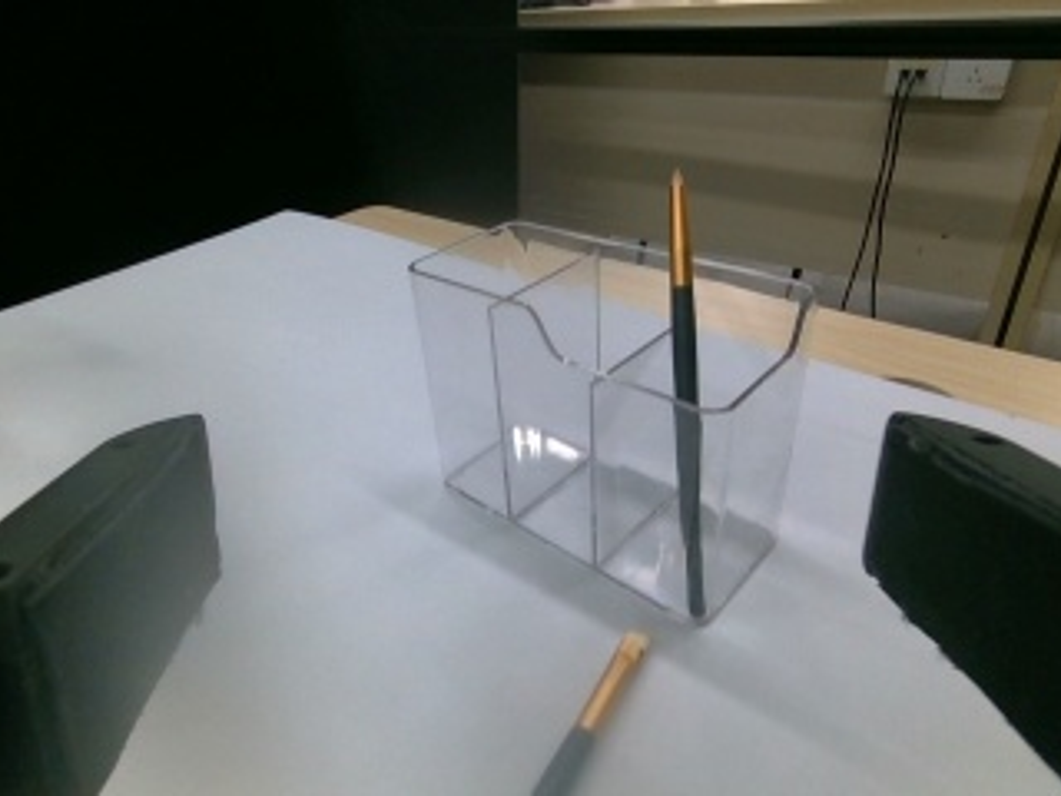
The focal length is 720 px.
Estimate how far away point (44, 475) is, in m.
0.348
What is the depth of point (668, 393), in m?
0.250
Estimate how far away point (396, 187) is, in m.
1.385
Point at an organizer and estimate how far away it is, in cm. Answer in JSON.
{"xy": [561, 422], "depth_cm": 23.6}
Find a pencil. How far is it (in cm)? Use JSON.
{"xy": [681, 250], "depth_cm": 23.8}
